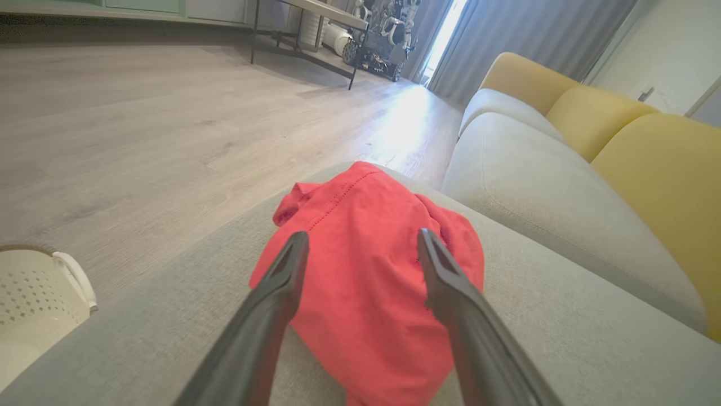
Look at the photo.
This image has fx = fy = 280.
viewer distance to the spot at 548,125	173.5 centimeters.
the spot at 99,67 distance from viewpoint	112.4 centimeters.
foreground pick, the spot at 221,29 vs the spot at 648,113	The spot at 648,113.
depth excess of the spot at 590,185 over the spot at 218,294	61.8 centimeters.
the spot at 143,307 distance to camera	18.2 centimeters.
